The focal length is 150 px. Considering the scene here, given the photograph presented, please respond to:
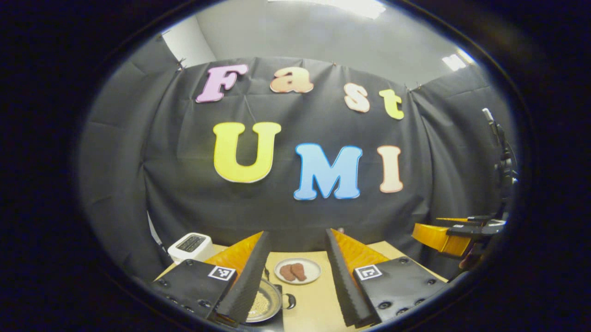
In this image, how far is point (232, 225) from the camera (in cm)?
56.1

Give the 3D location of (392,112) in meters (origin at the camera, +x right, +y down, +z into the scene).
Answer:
(0.453, -0.294, 0.535)

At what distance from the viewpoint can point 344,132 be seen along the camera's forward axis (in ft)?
1.805

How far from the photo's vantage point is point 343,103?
53.7 cm

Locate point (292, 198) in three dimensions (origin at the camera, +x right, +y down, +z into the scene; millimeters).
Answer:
(-12, 137, 552)

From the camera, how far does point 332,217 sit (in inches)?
22.20

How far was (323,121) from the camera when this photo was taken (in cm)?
54.6

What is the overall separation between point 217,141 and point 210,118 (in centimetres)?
13.3

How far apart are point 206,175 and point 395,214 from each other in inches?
35.16

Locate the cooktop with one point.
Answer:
(279, 289)

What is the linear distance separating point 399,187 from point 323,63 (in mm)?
756

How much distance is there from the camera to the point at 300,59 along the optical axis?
0.523 m

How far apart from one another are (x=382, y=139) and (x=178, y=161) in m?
0.933

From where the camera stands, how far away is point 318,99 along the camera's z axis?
1.759 feet

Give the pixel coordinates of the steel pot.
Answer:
[262, 305]

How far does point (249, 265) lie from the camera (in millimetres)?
73
